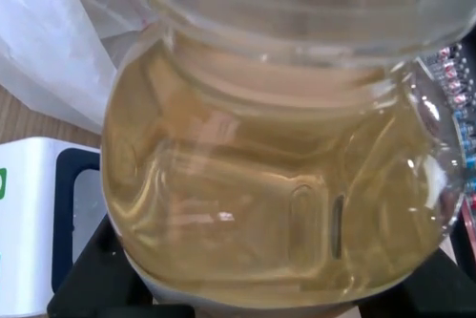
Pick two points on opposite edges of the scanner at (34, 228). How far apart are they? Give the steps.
Actual size ≈ 9.8 cm
Endpoints: (26, 317), (44, 138)
Apparent size = sqrt((44 - 26)^2 + (317 - 138)^2) = 180 px
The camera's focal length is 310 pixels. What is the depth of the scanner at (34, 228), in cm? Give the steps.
Depth = focal length * actual size / apparent size = 310 * 9.8 / 180 = 16.9 cm
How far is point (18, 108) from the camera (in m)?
0.221
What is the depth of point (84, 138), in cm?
26.0
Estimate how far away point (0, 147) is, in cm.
18.5
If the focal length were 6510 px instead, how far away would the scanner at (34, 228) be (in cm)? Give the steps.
Depth = focal length * actual size / apparent size = 6510 * 9.8 / 180 = 354.4 cm
